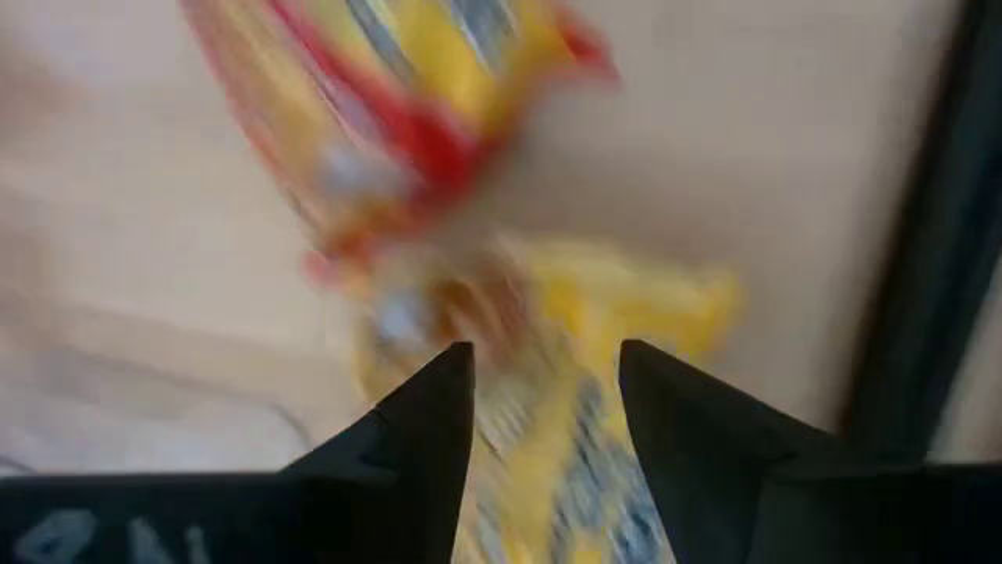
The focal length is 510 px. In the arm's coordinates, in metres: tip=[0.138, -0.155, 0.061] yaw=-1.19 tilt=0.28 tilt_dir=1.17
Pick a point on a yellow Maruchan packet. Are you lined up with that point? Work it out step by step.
Yellow Maruchan packet: pixel (548, 300)
Going straight down, the gripper lands at: (570, 299)
Offset right in the image ≈ -0.008 m
Offset up in the image ≈ 0.000 m
Image right, in the arm's axes = (cos(yaw), sin(yaw)) = (cos(-1.19), sin(-1.19)) = (0.372, -0.928)
Image up, in the arm's axes = (-sin(yaw), cos(yaw)) = (0.928, 0.372)
Move = offset right × image right + offset up × image up = -0.008 × (0.372, -0.928) + 0.000 × (0.928, 0.372) = (-0.003, 0.007) m
Target = tip + move = (0.138, -0.155) + (-0.003, 0.007) = (0.135, -0.148) m
Distance to move = √((-0.003)² + 0.007²) = 0.008 m
Lined up (within 0.02 m)? 0.008 < 0.02, so yes
